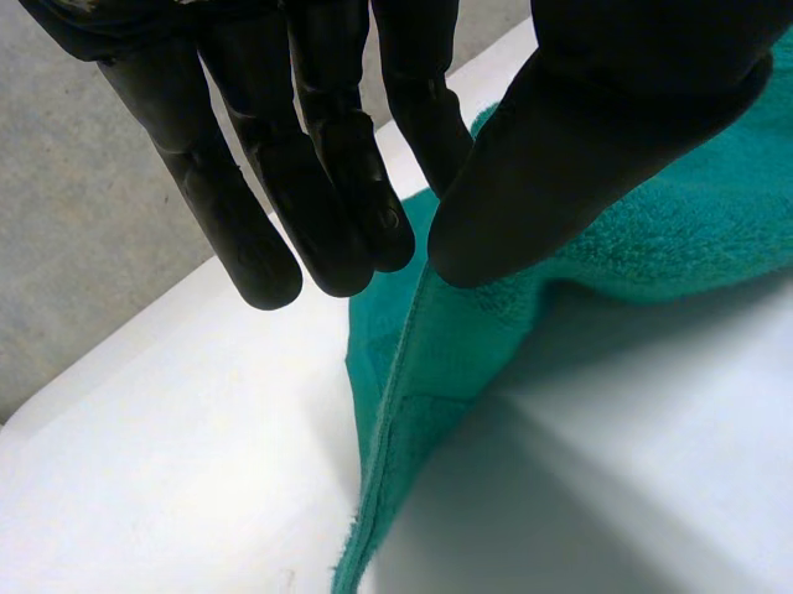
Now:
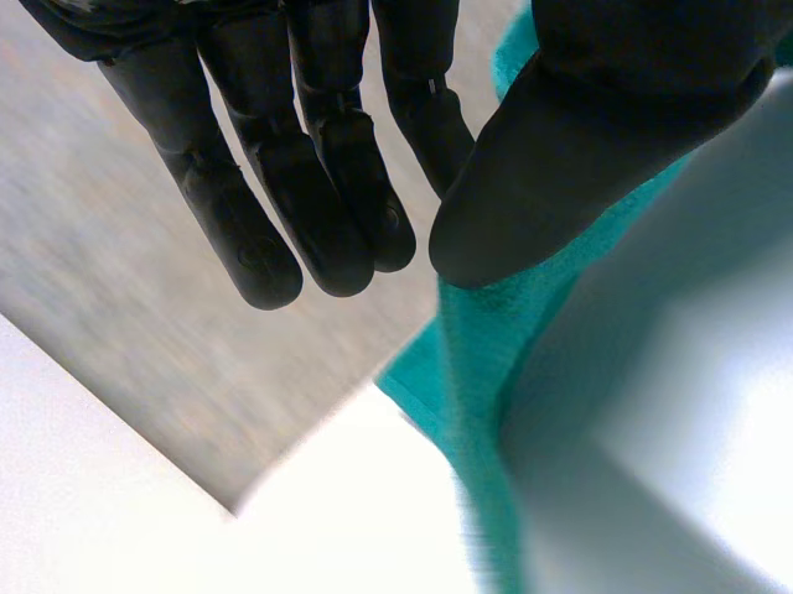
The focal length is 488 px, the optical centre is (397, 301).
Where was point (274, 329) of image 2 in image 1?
[51, 239]
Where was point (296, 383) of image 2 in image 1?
[78, 294]
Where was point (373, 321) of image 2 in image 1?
[164, 238]
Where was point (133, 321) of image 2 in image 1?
out of view
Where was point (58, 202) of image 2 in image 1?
out of view
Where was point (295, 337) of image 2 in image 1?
[76, 248]
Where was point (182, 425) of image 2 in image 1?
out of view
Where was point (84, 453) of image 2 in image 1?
out of view
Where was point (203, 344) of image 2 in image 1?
out of view
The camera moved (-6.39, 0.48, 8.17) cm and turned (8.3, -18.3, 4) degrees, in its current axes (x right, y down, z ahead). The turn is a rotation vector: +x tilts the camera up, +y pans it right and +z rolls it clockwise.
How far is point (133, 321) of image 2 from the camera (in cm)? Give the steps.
Same point in image 1: out of view, so can't triangulate
Depth by eye: about 61.3 cm
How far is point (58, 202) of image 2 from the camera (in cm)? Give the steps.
Same point in image 1: out of view, so can't triangulate
Depth by eye: about 57.9 cm
